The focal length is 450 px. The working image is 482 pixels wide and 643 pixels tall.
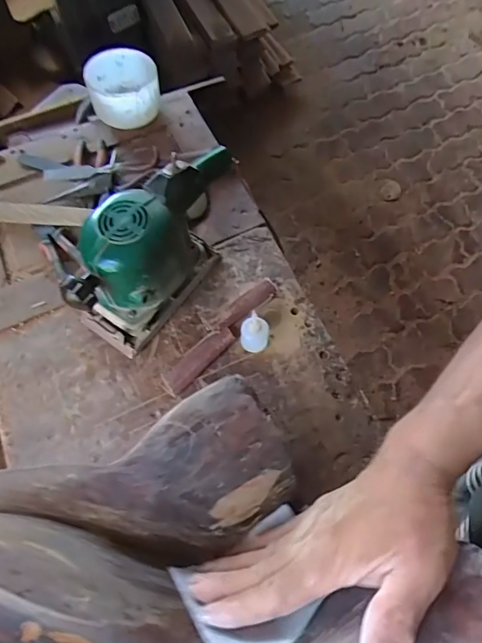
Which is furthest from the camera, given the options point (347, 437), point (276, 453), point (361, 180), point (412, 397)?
point (361, 180)

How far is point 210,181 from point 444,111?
4.831 ft

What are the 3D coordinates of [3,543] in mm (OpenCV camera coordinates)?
(-151, 141, 288)

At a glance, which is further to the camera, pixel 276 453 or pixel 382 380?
pixel 382 380

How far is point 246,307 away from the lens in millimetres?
671

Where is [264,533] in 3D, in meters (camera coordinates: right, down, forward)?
(0.018, 0.163, 0.349)

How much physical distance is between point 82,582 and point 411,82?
7.072 feet

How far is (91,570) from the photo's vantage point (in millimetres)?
292

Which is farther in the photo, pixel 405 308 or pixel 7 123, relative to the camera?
pixel 405 308

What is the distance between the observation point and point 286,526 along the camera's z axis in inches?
13.57

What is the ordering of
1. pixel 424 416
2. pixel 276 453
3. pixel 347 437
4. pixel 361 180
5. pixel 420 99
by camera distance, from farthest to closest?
pixel 420 99, pixel 361 180, pixel 347 437, pixel 276 453, pixel 424 416

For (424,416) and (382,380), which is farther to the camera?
(382,380)

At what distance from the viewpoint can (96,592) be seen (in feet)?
0.93

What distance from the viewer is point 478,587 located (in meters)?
0.26

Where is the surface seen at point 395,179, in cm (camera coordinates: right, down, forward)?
(56.1, -51.4, 164.3)

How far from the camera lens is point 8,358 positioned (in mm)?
674

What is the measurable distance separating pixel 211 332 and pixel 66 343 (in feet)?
0.71

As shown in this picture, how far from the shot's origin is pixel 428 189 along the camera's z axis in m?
1.63

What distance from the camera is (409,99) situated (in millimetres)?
1816

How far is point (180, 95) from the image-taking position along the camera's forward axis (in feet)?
2.88

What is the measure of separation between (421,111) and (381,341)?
1.00m

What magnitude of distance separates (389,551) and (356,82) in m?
1.96

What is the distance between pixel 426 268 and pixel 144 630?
143.9cm
